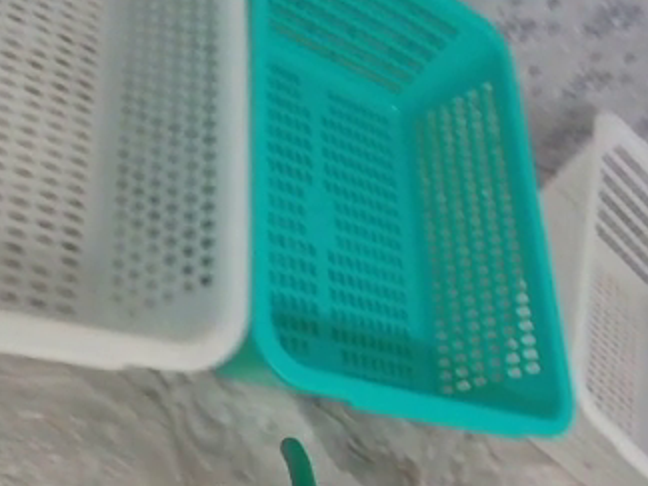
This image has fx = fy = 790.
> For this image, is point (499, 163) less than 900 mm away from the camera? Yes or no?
Yes
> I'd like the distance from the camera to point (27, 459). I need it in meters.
0.387 m
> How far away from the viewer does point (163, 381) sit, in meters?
0.454 m
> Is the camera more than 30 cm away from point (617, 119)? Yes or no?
Yes
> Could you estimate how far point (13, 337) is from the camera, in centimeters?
29.9 cm
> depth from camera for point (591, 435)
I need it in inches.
22.1 in
